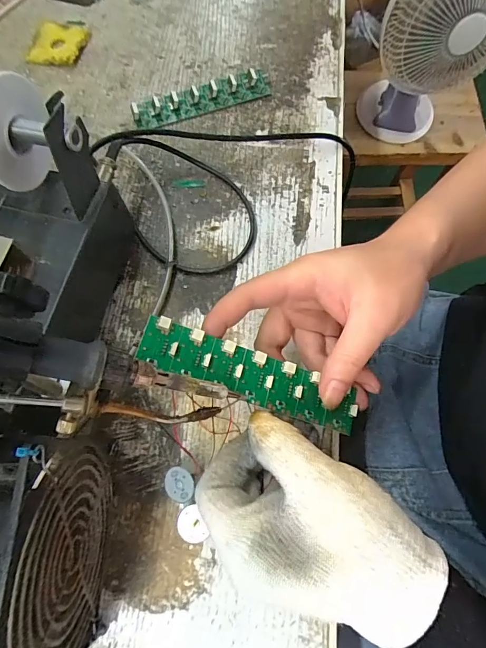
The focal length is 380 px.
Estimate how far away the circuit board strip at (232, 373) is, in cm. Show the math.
Opposite edges: (141, 337), (357, 414)
True span ≈ 13.5 cm
Span in pixels = sqrt((357 - 141)^2 + (414 - 337)^2) = 229 px
Depth = focal length * true span / span in pixels = 380 * 13.5 / 229 = 22.4 cm
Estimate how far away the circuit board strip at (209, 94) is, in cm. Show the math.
Opposite edges: (133, 118), (268, 80)
True span ≈ 14.0 cm
Span in pixels = sqrt((268 - 133)^2 + (118 - 80)^2) = 140 px
Depth = focal length * true span / span in pixels = 380 * 14.0 / 140 = 38.0 cm
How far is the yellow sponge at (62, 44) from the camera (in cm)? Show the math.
Opposite edges: (31, 44), (87, 44)
True span ≈ 6.1 cm
Span in pixels = 87 - 31 = 56 px
Depth = focal length * true span / span in pixels = 380 * 6.1 / 56 = 41.4 cm
